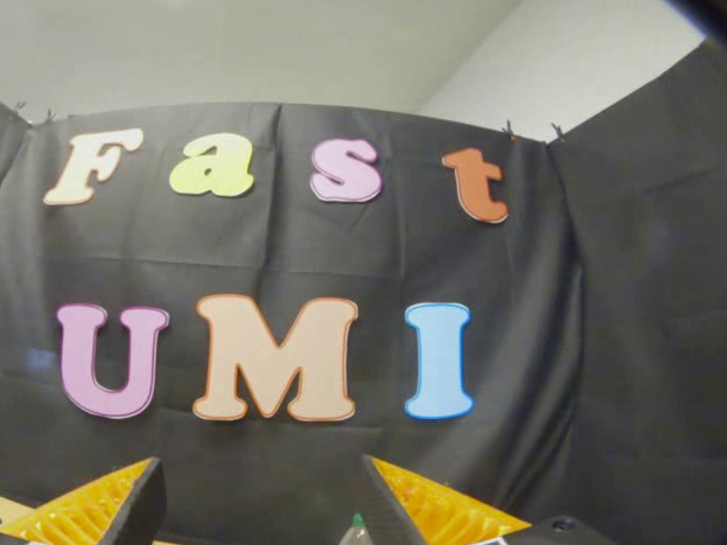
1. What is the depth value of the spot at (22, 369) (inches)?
24.0 in
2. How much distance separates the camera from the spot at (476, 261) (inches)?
36.7 in
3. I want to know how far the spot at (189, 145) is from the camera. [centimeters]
88.9 cm
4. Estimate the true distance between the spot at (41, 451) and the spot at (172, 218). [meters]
0.727 m
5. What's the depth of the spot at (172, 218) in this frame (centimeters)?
81.1 cm
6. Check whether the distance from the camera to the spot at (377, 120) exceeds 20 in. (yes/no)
yes
